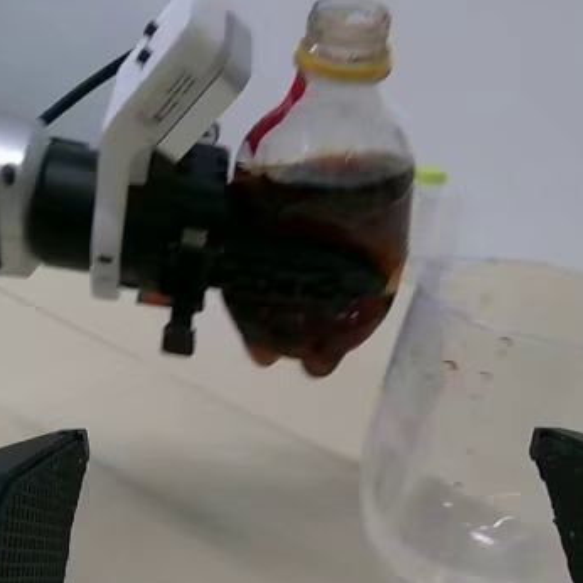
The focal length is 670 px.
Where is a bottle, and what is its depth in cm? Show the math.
Pixel: (324, 167)
Opposite edges: (234, 178), (412, 193)
Size in pixels = sqrt((412 - 234)**2 + (193 - 178)**2) = 179 px
True size ~ 6.5 cm
Depth = focal length * true size / size in pixels = 670 * 6.5 / 179 = 24.3 cm
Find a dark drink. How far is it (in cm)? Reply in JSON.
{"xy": [342, 201], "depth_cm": 23.2}
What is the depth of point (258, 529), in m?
0.339
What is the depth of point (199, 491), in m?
0.366
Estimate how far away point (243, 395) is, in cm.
45.9
